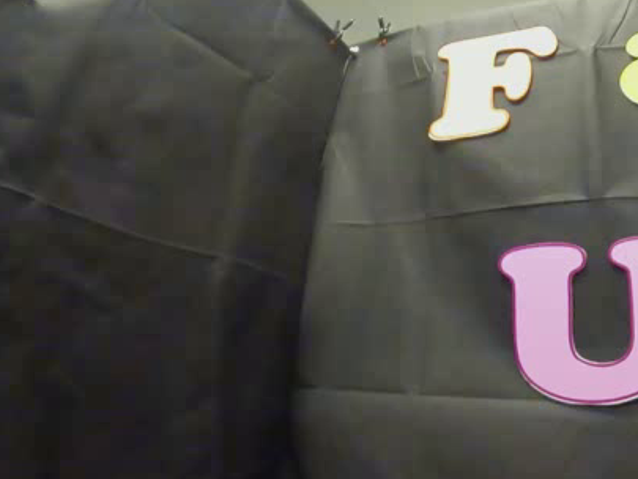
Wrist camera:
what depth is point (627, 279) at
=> 63.9 cm
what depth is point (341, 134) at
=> 119.7 cm
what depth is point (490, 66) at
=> 99.3 cm
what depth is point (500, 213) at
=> 83.0 cm
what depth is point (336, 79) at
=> 122.9 cm
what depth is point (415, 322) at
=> 85.3 cm
